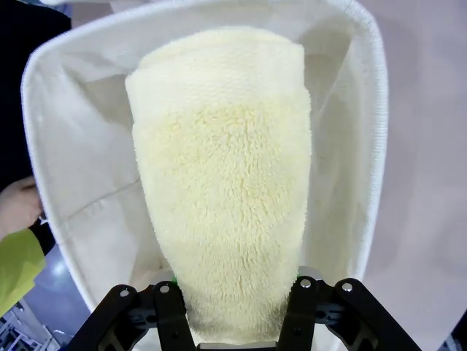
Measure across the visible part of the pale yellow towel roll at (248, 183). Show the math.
Actual size ~ 6.1 cm
Edges: (146, 197), (308, 176)
Apparent size = sqrt((308 - 146)**2 + (197 - 176)**2) = 163 px
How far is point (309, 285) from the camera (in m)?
0.10
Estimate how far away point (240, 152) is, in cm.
8.3
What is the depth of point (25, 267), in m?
1.08
